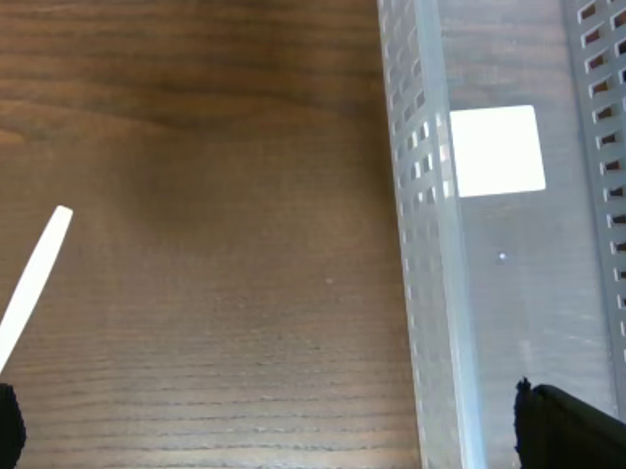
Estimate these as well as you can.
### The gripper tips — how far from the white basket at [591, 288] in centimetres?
~24.7 cm.

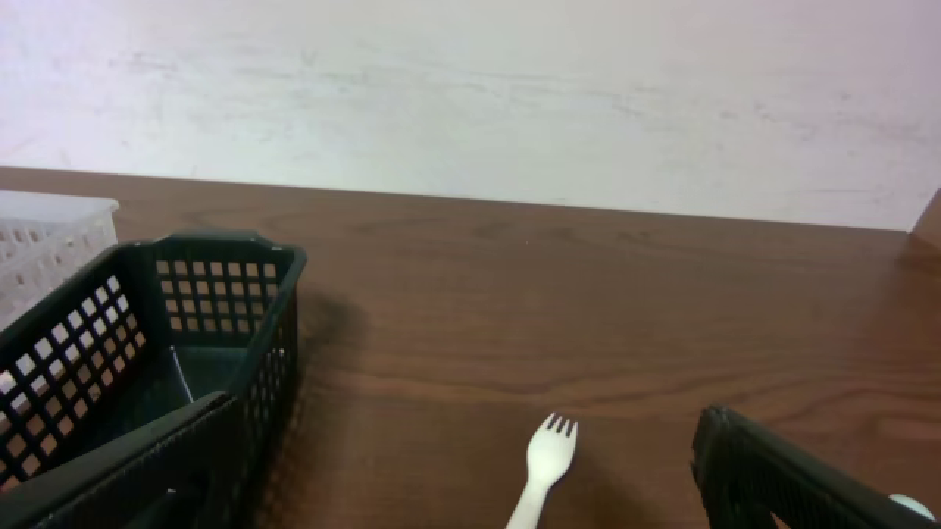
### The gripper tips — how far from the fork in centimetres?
~21.4 cm.

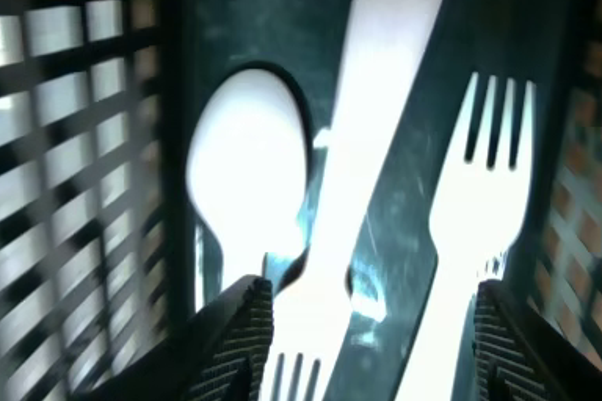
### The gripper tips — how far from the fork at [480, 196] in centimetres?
~6.3 cm.

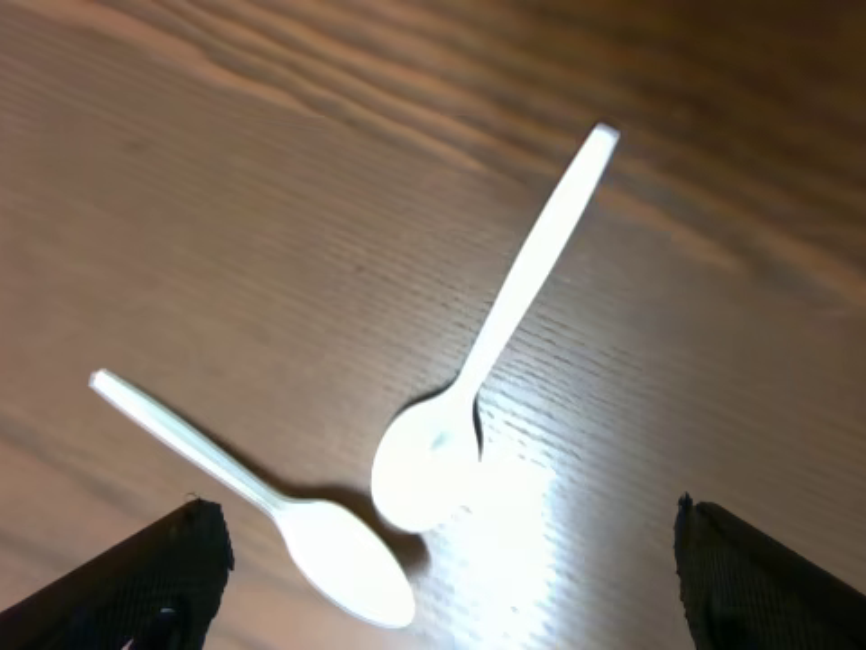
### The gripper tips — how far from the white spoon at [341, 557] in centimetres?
~16.3 cm.

